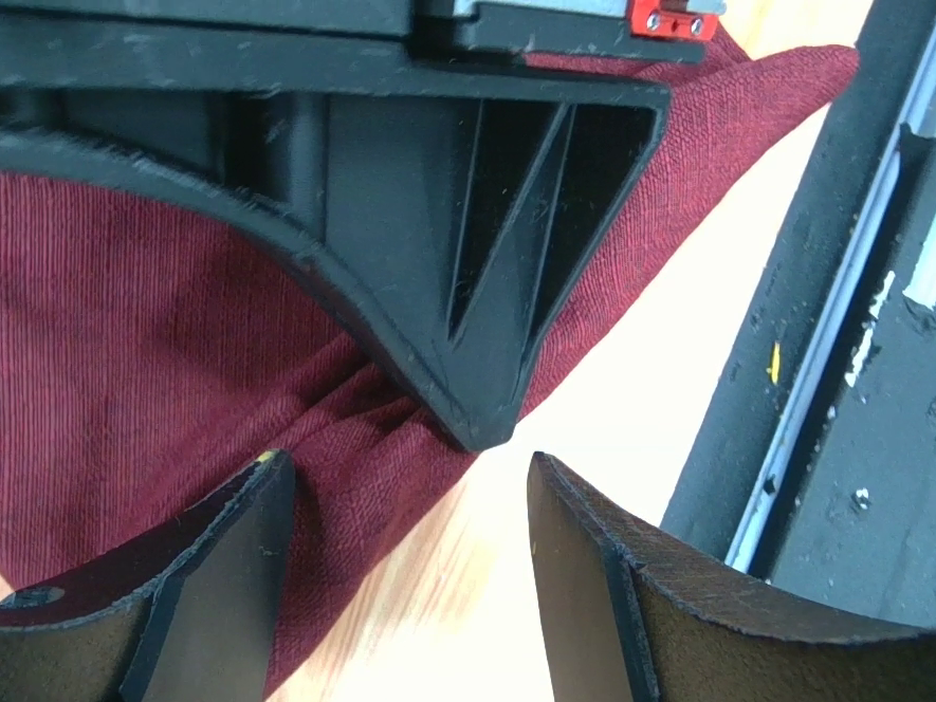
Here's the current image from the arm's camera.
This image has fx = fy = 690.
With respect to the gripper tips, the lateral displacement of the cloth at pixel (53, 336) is 8.1 cm left.
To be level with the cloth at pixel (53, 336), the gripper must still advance 2.6 cm.
